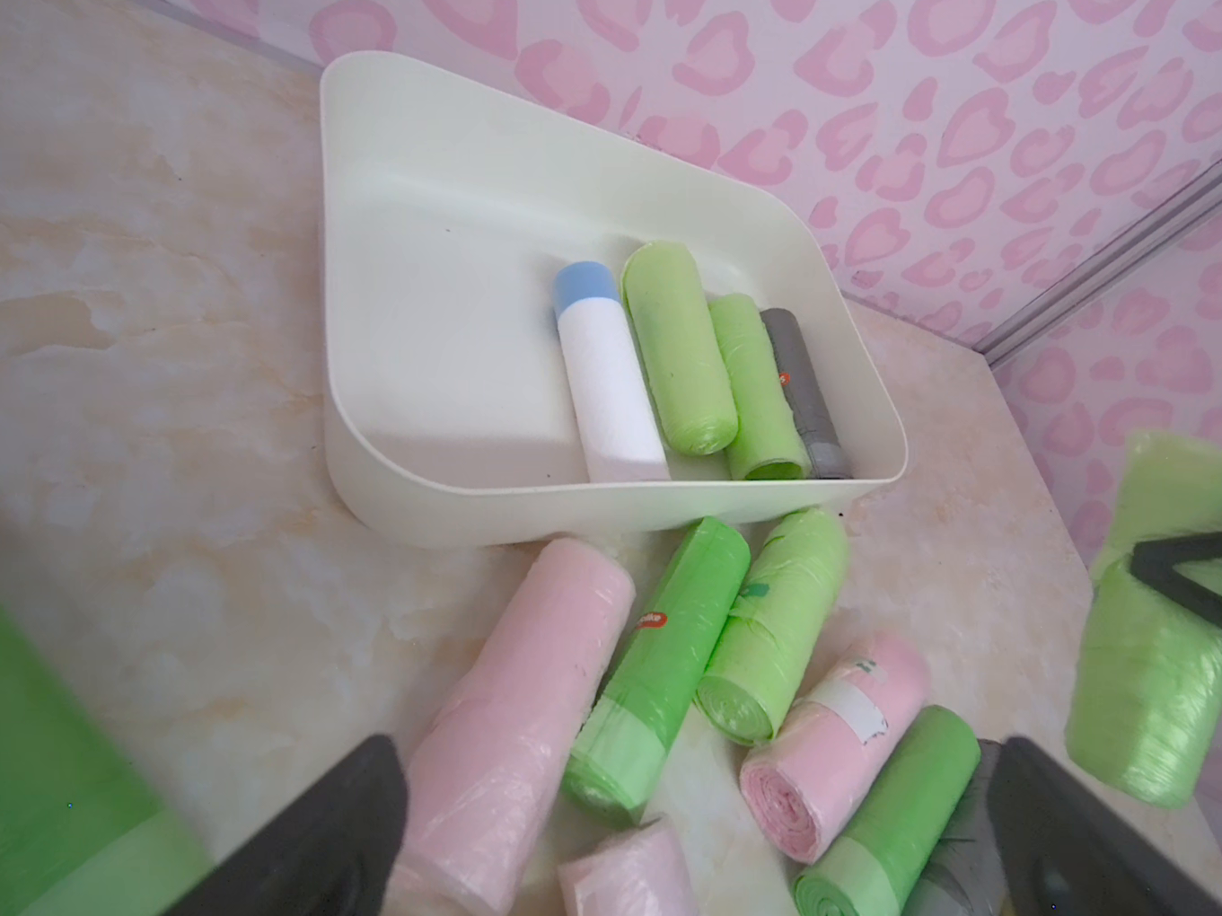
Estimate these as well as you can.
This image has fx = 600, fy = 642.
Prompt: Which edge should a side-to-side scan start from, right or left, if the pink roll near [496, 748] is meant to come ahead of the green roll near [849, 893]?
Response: left

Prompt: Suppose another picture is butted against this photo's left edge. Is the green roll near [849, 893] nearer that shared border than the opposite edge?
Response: no

